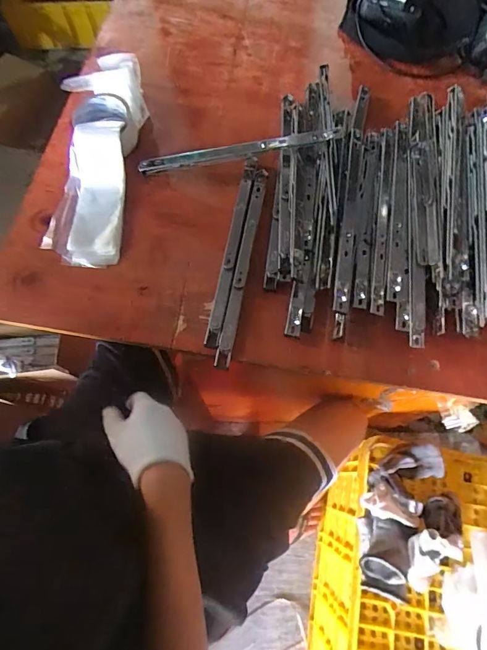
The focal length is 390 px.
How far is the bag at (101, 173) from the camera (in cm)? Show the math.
Edges: (111, 53), (83, 267)
True span ≈ 32.0 cm
Span in pixels = √((111 − 83)² + (267 − 53)²) = 216 px
Depth = focal length × true span ÷ span in pixels = 390 × 32.0 ÷ 216 = 57.8 cm
